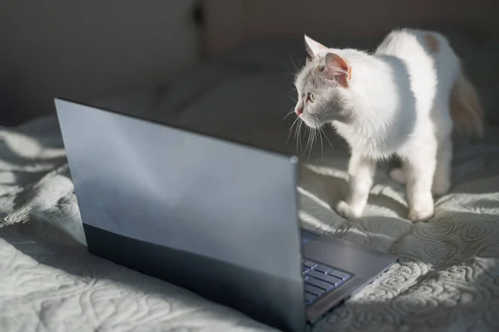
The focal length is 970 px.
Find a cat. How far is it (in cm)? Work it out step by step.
Position in the image: (391, 111)
Edge pixels: (308, 37), (451, 183)
Span in the image = √((451 − 308)² + (183 − 37)²) = 204 px
Physical span ≈ 29.0 cm
Depth = focal length × physical span / span in the image = 970 × 29.0 / 204 = 137.9 cm
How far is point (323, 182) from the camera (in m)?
1.532
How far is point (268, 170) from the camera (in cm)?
102.0
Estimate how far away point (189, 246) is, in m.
1.144
